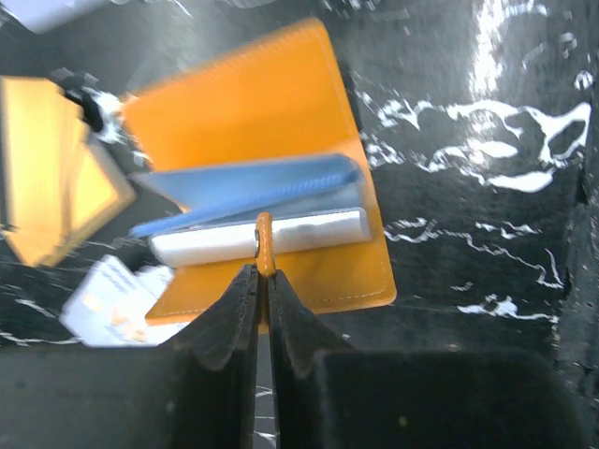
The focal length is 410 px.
Q: how about the point at <569, 354>, is it farther than 10 centimeters from the camera
A: yes
Q: Estimate how far the point at <78, 243> lies from the point at <29, 148> in the physical scene.
A: The point at <78, 243> lies at a distance from the point at <29, 148> of about 6.4 centimeters.
Q: Give the depth of the point at <474, 31> relative to the camera.
A: The scene depth at the point at <474, 31> is 18.9 centimeters.
